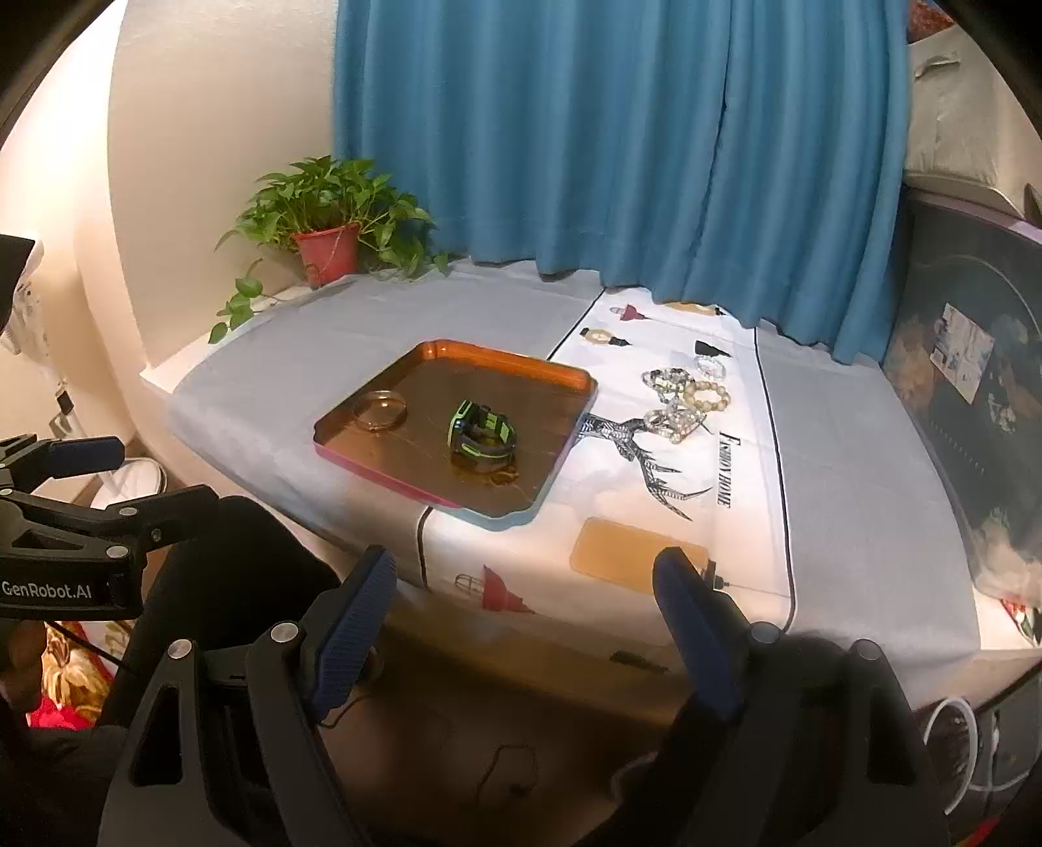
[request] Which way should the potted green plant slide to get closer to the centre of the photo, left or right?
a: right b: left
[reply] a: right
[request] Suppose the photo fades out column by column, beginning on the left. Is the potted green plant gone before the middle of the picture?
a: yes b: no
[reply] a: yes
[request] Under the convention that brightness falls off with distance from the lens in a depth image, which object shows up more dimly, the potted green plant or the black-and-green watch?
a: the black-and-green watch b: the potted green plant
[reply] b: the potted green plant
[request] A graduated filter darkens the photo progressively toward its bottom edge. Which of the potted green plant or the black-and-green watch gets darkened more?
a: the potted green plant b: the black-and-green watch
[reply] b: the black-and-green watch
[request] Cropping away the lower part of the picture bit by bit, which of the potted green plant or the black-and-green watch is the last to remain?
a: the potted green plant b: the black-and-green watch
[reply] a: the potted green plant
